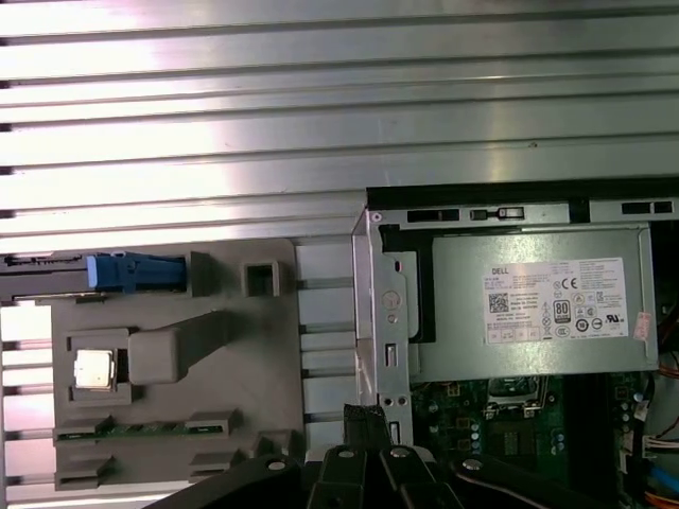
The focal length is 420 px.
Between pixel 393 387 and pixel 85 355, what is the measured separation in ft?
0.940

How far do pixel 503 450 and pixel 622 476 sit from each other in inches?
4.11

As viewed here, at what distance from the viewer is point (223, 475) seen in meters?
0.102

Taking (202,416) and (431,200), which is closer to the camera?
(431,200)

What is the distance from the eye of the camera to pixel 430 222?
0.698 feet

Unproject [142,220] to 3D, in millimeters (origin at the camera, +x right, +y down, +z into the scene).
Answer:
(-179, -36, 379)

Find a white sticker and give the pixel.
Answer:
(542,308)

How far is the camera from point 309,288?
379 millimetres

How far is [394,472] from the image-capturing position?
10.5 cm

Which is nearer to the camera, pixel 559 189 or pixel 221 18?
pixel 559 189

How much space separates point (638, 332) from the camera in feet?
0.728

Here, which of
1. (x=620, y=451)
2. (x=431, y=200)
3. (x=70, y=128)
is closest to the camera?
(x=431, y=200)

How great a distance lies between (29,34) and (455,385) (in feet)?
1.633

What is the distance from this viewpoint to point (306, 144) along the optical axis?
0.383m

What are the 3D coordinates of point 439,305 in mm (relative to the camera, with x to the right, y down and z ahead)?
(52, 24, 220)

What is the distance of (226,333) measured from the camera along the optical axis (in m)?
0.369

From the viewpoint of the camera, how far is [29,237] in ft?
1.241

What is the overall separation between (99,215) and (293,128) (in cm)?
19.4
